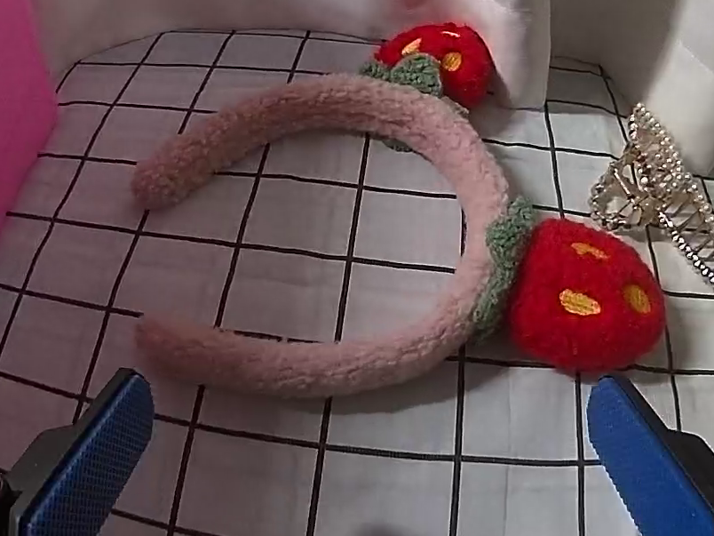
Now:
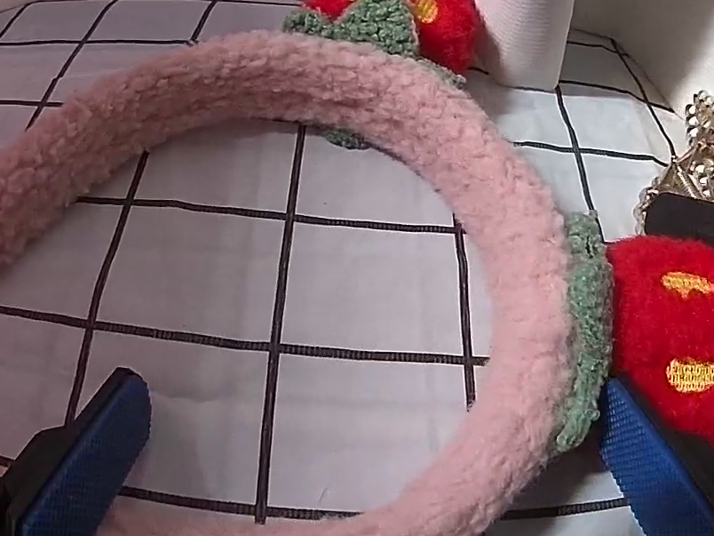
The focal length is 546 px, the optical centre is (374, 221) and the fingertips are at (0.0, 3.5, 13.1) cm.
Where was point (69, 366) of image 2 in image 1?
[224, 269]
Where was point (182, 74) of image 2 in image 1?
[295, 97]
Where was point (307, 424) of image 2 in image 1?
[365, 300]
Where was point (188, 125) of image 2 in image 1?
[296, 128]
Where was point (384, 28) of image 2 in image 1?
[421, 77]
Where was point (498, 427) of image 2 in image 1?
[444, 301]
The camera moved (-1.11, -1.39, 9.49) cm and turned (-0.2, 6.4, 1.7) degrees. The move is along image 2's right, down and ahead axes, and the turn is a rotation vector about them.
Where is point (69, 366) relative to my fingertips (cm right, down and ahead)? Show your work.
Match in image 1: (224, 269)
Lens distortion: too large to triangulate
Depth ≈ 11.2 cm
Right of the camera ≈ -7.3 cm
Down from the camera ≈ 3.5 cm
Offset = (right, down, depth) - fingertips = (-7.3, 3.5, 11.2) - (0.0, 3.5, 13.1) = (-7.3, 0.0, -1.9) cm
Between the fingers? no
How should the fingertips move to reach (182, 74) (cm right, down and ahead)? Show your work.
Match in image 1: (295, 97)
Lens distortion: too large to triangulate
Depth ≈ 14.3 cm
Right of the camera ≈ -5.4 cm
Down from the camera ≈ -4.1 cm
Offset = (right, down, depth) - fingertips = (-5.4, -4.1, 14.3) - (0.0, 3.5, 13.1) = (-5.4, -7.6, 1.2) cm
Between the fingers? no
